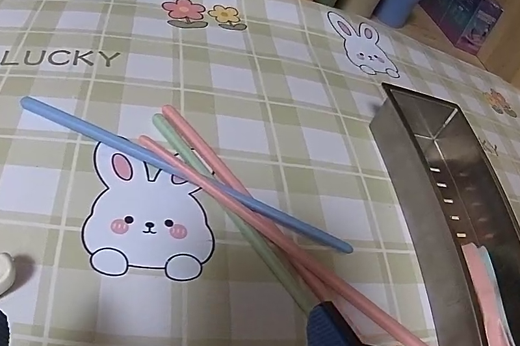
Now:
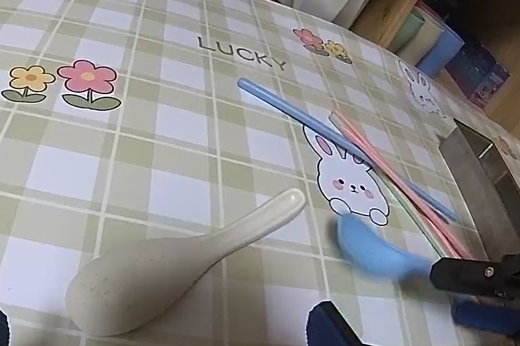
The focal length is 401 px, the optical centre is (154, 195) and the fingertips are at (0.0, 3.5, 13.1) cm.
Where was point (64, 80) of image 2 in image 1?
out of view
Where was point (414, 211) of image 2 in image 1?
[265, 245]
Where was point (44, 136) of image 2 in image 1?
out of view
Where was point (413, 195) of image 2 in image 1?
[261, 220]
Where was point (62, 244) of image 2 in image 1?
out of view
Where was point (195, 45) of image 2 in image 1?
out of view
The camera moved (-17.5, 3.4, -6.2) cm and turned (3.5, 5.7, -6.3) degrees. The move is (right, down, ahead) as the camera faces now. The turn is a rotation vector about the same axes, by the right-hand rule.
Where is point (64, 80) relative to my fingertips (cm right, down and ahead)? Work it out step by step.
In image 1: out of view, so can't triangulate
Depth ≈ 25.8 cm
Right of the camera ≈ -6.1 cm
Down from the camera ≈ -7.8 cm
Offset = (right, down, depth) - fingertips = (-6.1, -7.8, 25.8) - (0.0, 3.5, 13.1) = (-6.1, -11.3, 12.7) cm
Between the fingers? no
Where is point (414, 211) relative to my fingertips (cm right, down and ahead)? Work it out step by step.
In image 1: (265, 245)
Lens distortion: too large to triangulate
Depth ≈ 28.0 cm
Right of the camera ≈ 21.4 cm
Down from the camera ≈ 1.3 cm
Offset = (right, down, depth) - fingertips = (21.4, 1.3, 28.0) - (0.0, 3.5, 13.1) = (21.4, -2.2, 14.9) cm
Between the fingers? no
